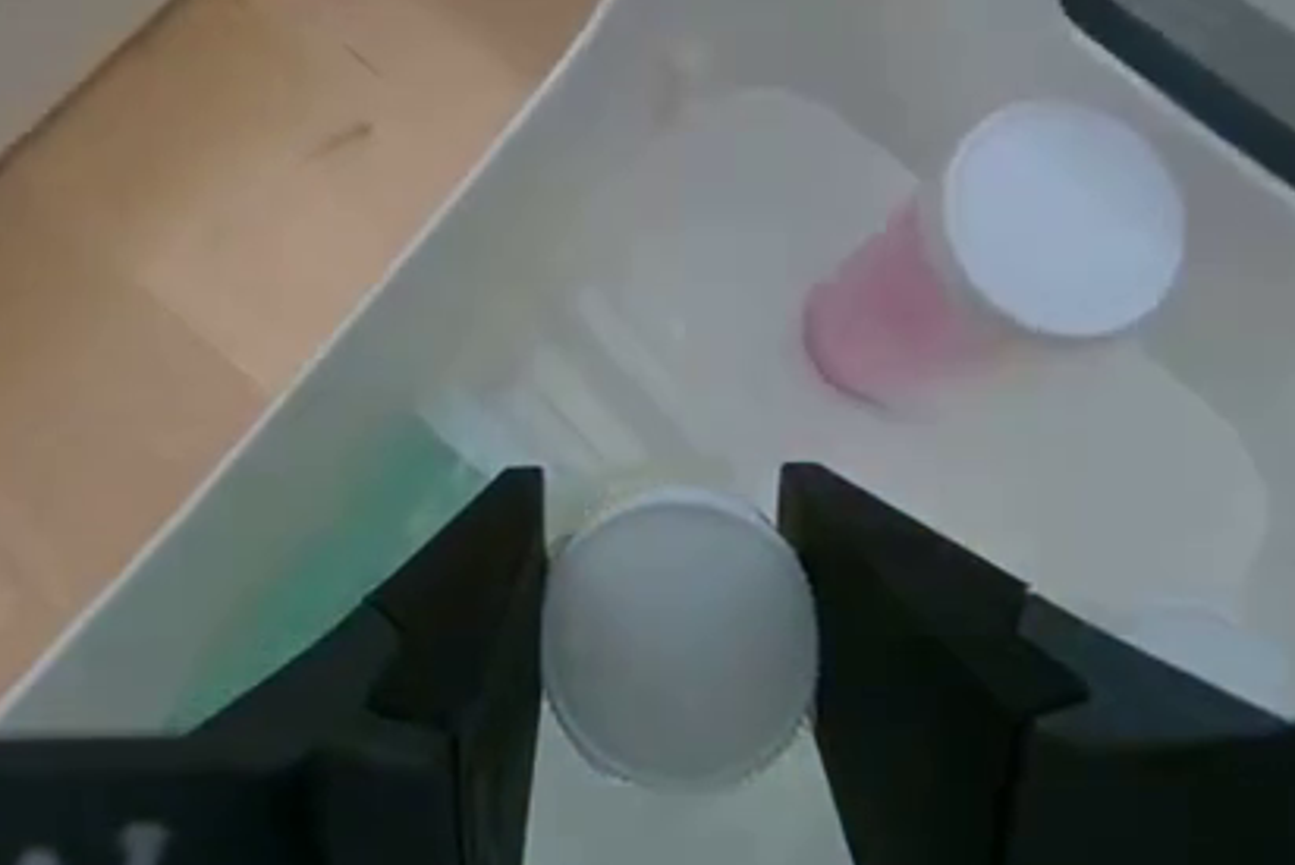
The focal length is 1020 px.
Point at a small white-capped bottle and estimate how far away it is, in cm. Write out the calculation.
Location: (677, 636)
Edges: (680, 492), (680, 791)
Size in pixels = 791 − 492 = 299 px
Real size ≈ 2.6 cm
Distance from the camera = focal length × real size ÷ size in pixels = 1020 × 2.6 ÷ 299 = 8.9 cm
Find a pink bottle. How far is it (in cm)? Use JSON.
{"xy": [994, 253], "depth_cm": 10.3}
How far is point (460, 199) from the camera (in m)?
0.120
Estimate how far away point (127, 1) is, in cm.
16.6
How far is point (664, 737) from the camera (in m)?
0.089
